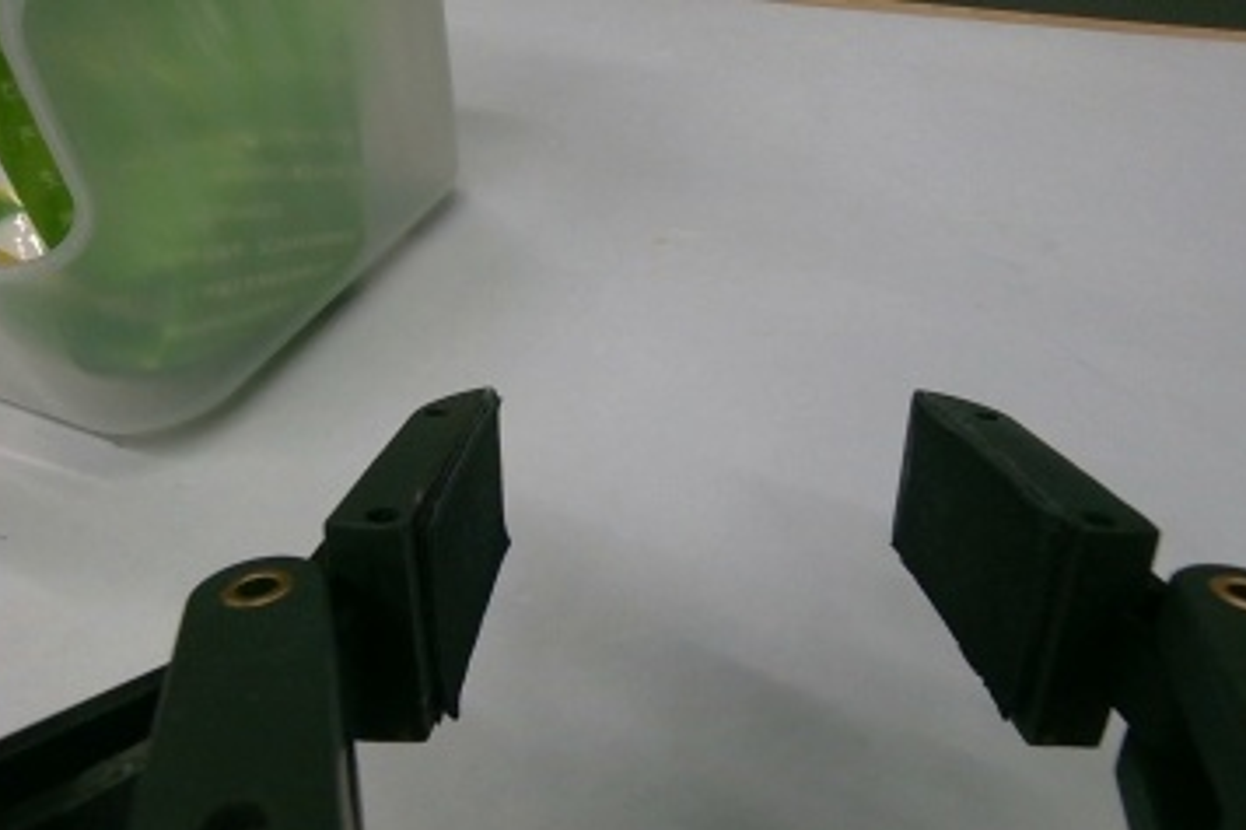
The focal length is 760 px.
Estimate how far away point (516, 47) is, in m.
0.32
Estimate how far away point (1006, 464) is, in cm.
8.0
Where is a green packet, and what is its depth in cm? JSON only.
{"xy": [201, 89], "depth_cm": 13.6}
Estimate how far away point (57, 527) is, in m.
0.15
